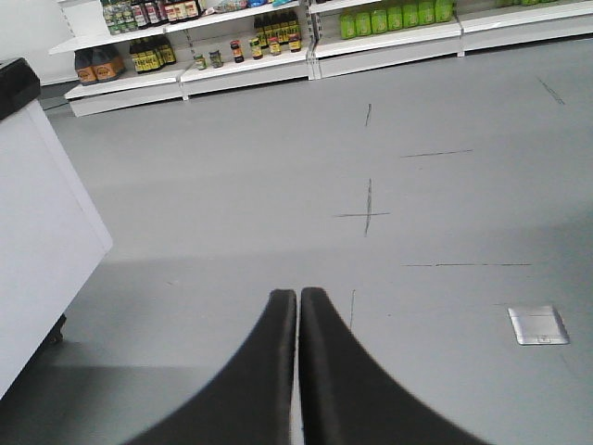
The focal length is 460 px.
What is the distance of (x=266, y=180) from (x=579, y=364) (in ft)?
4.42

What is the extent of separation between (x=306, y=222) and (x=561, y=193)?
0.89m

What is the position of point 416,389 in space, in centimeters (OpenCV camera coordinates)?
(28.1, 41.7, 106.3)

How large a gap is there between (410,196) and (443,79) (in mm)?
1120

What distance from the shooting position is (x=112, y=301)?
1569 millimetres

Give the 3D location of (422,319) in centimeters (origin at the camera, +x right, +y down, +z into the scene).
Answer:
(33.9, 29.4, 122.5)

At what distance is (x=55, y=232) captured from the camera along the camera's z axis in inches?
41.54

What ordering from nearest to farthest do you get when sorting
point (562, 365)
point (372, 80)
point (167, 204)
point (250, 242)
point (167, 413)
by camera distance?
point (562, 365) → point (167, 413) → point (250, 242) → point (167, 204) → point (372, 80)

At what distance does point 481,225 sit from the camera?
4.895 ft

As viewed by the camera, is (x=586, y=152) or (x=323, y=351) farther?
(x=586, y=152)

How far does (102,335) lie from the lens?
1.44 m

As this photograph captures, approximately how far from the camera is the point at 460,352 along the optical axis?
3.677ft

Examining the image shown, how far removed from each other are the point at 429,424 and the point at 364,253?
57.00 inches

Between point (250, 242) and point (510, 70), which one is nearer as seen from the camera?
point (250, 242)

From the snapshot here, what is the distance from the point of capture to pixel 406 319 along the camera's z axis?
4.059 ft

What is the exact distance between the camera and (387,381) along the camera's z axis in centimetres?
7.5

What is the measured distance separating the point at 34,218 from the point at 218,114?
1946mm

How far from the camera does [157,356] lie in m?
1.33

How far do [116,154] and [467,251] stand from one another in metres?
2.04

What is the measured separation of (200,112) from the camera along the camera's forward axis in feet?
9.62

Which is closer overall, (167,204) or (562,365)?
(562,365)

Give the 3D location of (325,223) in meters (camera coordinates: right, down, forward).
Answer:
(0.114, 0.055, 1.679)

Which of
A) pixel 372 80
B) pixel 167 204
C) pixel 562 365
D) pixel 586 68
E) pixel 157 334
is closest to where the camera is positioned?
pixel 562 365
